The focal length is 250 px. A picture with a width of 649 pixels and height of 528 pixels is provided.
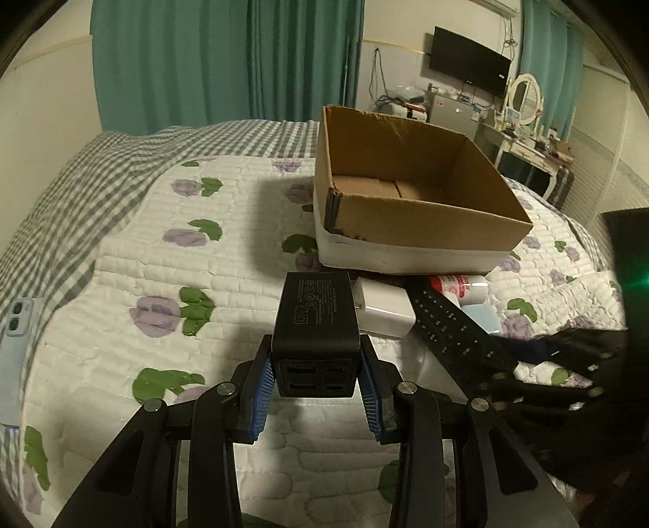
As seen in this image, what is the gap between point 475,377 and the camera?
0.126m

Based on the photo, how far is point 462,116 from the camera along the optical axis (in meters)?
1.300

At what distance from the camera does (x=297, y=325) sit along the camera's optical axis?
0.354ft

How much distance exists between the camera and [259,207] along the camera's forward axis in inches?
11.71

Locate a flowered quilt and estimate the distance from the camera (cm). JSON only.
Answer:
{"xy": [162, 284], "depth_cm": 18.6}

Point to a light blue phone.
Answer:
[16,337]

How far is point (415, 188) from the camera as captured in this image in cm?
34.8

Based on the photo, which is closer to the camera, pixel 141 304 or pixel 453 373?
pixel 453 373

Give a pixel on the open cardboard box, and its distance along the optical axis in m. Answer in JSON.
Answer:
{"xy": [406, 219], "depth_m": 0.175}

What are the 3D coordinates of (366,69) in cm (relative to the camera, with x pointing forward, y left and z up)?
(147.1, -41.6, 168.7)

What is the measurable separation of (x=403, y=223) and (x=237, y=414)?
16.6 cm

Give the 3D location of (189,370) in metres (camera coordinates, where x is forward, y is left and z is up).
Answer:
(0.148, 0.086, -0.063)

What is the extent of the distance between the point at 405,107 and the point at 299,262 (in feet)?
5.638

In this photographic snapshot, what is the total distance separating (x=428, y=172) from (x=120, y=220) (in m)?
0.423

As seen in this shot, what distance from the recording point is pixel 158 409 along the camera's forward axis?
61 mm

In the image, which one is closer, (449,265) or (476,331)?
(476,331)

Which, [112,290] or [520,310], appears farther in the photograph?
[520,310]

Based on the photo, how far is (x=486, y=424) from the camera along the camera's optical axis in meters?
0.052

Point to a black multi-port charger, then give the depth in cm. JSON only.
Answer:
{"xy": [316, 321], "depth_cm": 11.0}

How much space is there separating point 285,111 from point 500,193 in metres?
2.197

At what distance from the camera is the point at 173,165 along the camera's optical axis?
31.5 centimetres
